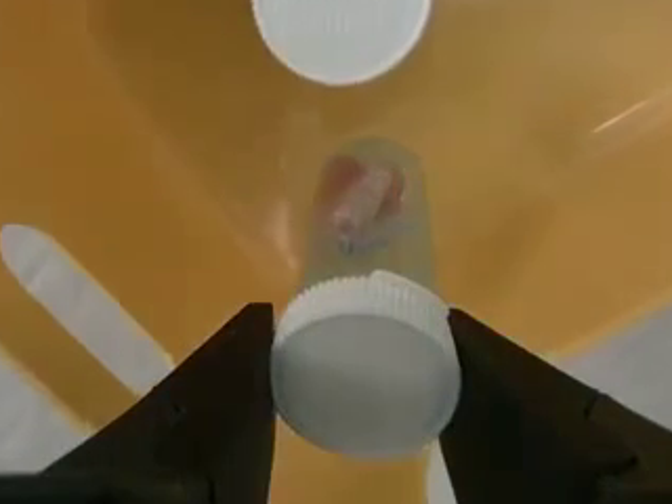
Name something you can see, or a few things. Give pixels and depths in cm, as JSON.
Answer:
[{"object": "white-capped bottle", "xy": [366, 376], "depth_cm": 9.4}]

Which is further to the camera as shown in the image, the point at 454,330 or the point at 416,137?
the point at 416,137

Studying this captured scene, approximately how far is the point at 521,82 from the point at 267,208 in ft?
0.238

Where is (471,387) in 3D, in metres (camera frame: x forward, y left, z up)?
(0.087, -0.017, -0.017)

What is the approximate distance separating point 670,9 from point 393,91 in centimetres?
6.8

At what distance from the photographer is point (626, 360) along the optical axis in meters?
0.217

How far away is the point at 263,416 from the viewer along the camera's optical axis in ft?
0.271

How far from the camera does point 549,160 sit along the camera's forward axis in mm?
180

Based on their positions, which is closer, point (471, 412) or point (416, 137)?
point (471, 412)

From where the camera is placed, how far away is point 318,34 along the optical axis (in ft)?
0.340

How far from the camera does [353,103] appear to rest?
6.75 inches

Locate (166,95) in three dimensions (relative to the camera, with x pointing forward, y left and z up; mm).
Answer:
(166, 42, 39)

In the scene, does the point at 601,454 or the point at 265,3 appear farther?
the point at 265,3

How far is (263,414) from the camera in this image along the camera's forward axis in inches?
3.25

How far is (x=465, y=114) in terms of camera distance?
0.174 metres

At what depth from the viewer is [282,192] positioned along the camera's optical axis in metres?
0.181

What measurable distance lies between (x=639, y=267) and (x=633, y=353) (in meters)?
0.079

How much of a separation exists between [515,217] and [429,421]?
98 millimetres
